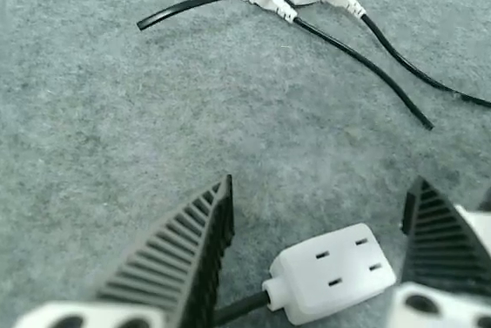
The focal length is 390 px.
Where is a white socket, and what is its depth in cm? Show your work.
Location: (331, 270)
Opposite edges: (270, 297), (382, 250)
Size in pixels = sqrt((382 - 270)^2 + (297 - 250)^2) = 121 px
Real size ≈ 5.6 cm
Depth = focal length * real size / size in pixels = 390 * 5.6 / 121 = 18.0 cm
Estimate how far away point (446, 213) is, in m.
0.105
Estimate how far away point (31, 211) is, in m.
0.170
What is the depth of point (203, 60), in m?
0.257
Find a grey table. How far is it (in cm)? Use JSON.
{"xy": [127, 84], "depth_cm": 22.8}
